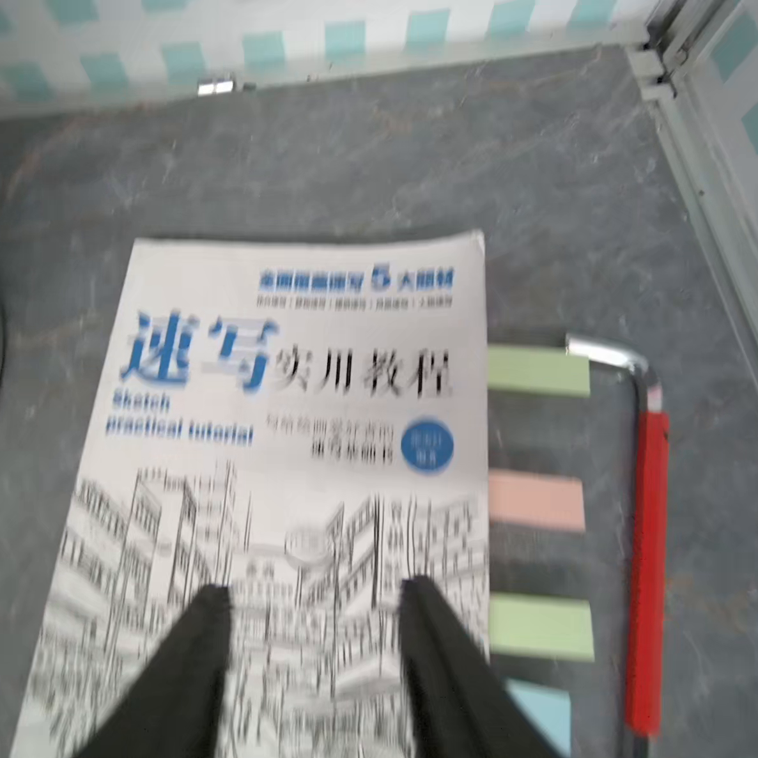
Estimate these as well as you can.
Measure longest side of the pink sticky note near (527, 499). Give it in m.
0.044
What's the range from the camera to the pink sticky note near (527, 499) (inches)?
8.2
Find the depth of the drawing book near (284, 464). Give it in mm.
221
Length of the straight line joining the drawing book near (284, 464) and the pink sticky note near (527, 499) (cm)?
12.0
